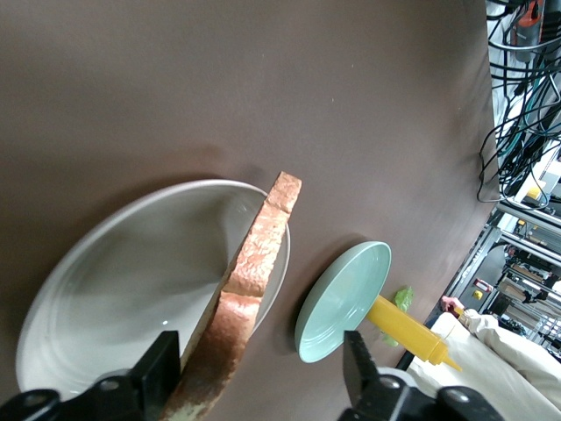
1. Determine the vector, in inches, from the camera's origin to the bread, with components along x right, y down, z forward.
[-1.1, 2.2, 5.3]
